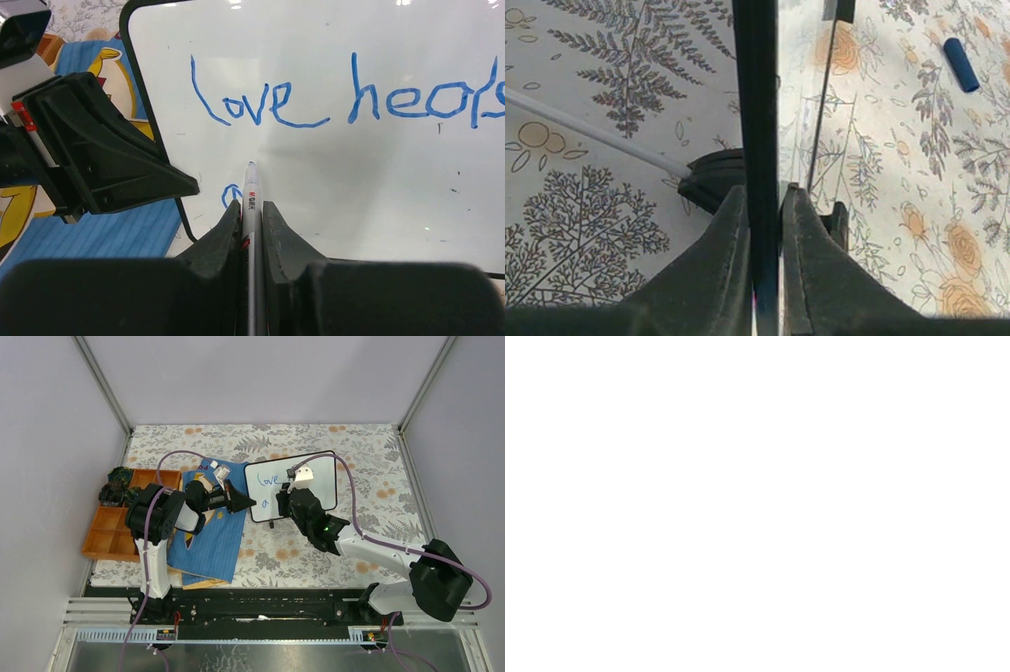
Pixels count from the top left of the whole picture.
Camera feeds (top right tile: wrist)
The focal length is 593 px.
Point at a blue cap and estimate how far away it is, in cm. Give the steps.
Position in the image: (962, 63)
Edges: (948, 39), (973, 91)
Apparent span = √((973 - 948)² + (91 - 39)²) = 58 px
True span ≈ 4.4 cm
Depth = focal length × true span / apparent span = 593 × 4.4 / 58 = 45.0 cm
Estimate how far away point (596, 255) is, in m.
0.20
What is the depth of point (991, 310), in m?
0.31
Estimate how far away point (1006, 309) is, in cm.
31.7
